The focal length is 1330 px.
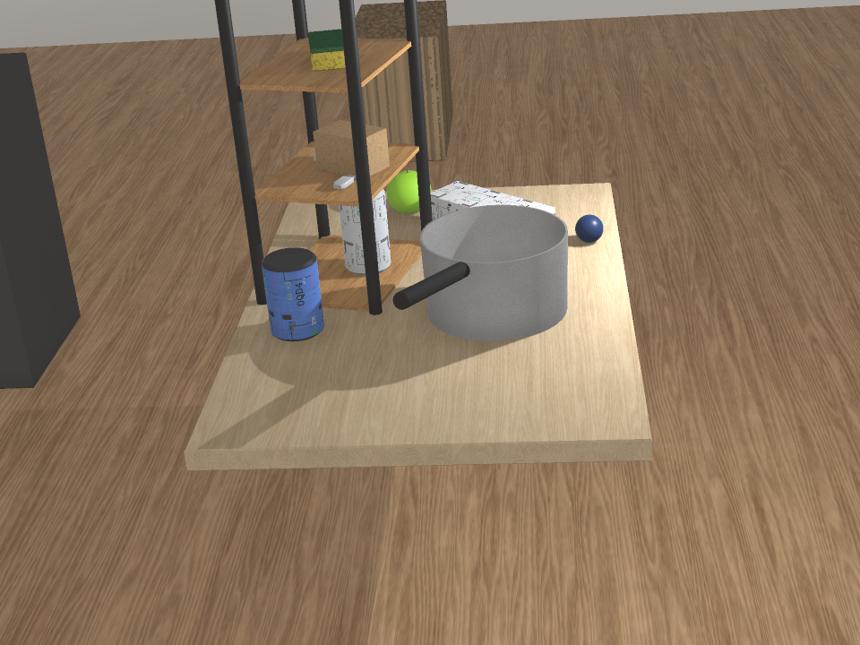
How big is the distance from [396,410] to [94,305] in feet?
7.902

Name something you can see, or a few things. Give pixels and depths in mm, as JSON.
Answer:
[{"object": "sponge", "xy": [326, 50], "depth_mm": 1788}, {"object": "can", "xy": [293, 294], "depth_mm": 1765}]

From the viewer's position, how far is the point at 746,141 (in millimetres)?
4686

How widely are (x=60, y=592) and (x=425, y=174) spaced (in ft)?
4.044

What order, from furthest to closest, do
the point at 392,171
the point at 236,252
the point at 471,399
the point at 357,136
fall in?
the point at 236,252 > the point at 392,171 > the point at 357,136 > the point at 471,399

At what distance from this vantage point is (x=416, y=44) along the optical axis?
1909 millimetres

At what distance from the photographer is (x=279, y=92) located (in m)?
5.601

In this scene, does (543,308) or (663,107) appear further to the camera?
(663,107)

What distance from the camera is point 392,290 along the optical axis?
192.4 centimetres

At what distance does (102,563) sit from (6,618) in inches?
8.75

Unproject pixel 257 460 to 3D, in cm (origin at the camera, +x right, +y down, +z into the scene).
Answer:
(-20.4, 16.3, 156.9)

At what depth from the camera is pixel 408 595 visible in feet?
8.400

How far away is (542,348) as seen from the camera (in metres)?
1.737

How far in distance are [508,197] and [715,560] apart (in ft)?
3.167

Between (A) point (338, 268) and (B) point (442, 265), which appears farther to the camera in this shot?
(A) point (338, 268)

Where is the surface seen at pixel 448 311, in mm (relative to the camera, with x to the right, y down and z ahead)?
(24, -15, 1771)

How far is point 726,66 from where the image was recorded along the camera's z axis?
5.505m

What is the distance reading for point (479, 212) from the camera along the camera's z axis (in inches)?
74.26
